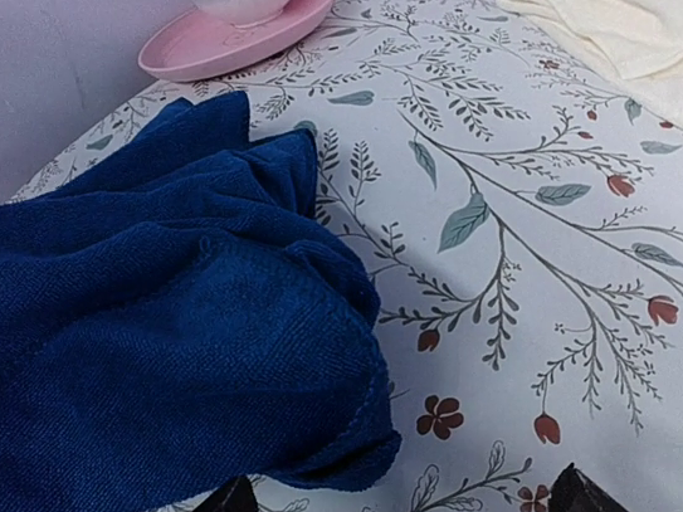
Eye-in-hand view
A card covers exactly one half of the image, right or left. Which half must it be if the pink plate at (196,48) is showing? right
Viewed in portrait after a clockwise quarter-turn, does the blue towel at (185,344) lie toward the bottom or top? top
